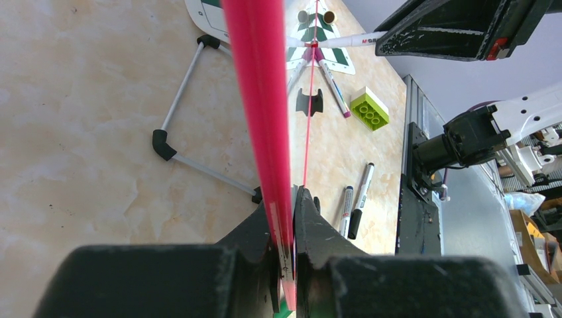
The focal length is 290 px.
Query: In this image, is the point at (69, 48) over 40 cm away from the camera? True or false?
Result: False.
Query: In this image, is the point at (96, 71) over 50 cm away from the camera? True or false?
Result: False.
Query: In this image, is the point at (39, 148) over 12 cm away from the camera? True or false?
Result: True.
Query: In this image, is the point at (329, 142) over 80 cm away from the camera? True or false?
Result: False.
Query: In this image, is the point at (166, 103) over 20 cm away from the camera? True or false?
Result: True.
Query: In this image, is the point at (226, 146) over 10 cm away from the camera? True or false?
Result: True.
